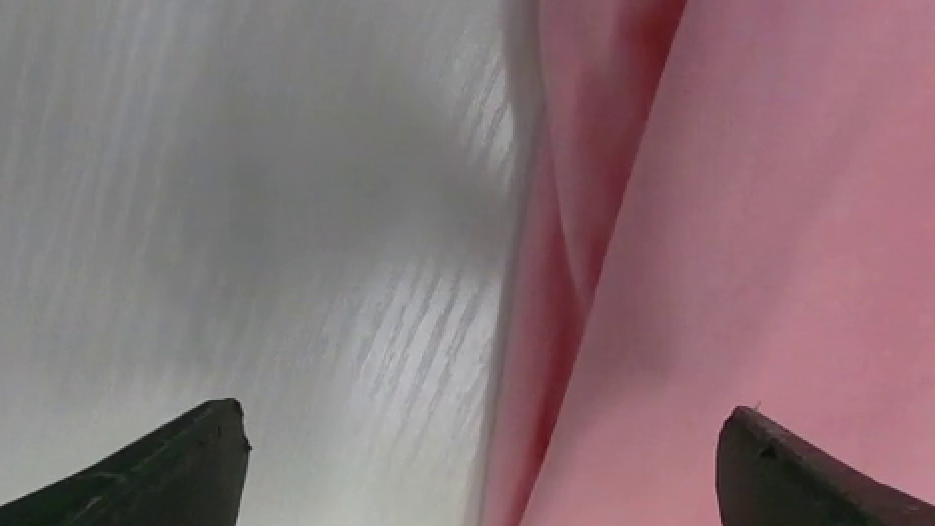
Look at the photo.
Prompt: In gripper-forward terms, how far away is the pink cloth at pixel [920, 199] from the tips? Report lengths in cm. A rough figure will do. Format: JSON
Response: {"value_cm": 6}

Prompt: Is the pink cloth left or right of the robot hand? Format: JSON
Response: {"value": "right"}

